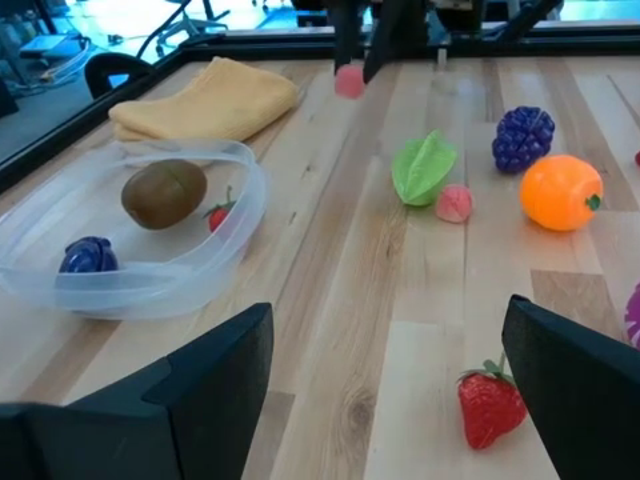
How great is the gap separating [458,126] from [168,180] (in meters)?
0.299

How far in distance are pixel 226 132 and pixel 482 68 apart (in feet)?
1.202

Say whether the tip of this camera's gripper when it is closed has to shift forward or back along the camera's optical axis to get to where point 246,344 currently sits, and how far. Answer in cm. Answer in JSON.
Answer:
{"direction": "back", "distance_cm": 2.3}

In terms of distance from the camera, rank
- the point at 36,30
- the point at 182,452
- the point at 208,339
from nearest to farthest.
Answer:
the point at 182,452 < the point at 208,339 < the point at 36,30

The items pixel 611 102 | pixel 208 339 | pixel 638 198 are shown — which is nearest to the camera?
pixel 208 339

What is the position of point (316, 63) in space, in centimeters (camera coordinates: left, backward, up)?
(0.4, -66.4, 27.0)

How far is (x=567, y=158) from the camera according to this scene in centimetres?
29.6

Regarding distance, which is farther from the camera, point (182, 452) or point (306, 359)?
point (306, 359)

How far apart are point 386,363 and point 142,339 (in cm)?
15.3

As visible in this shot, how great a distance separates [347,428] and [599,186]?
0.233 metres

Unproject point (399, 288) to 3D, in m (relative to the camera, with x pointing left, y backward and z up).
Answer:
(-0.053, -0.285, -0.032)

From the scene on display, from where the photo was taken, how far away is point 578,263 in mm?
284

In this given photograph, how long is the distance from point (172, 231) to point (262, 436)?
7.82 inches

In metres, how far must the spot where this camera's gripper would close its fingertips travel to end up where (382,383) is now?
0.138

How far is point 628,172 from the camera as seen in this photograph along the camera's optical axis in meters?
0.358

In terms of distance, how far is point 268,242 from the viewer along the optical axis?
339 millimetres

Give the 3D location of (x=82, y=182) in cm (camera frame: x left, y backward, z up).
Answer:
(23.7, -44.4, 5.8)

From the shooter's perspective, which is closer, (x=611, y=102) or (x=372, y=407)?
(x=372, y=407)

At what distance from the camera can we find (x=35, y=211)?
405 mm

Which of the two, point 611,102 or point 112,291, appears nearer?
point 112,291

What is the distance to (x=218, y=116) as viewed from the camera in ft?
1.534

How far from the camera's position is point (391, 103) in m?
0.519

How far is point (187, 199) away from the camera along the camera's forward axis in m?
0.340

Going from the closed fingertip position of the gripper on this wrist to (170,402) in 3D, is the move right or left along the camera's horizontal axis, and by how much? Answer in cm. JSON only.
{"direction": "left", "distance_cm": 3.7}

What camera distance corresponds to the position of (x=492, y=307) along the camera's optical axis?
26.4cm

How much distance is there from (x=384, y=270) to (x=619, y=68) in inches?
18.90

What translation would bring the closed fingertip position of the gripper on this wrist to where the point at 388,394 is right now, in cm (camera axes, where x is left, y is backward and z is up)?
(-2.0, -11.9, -6.2)
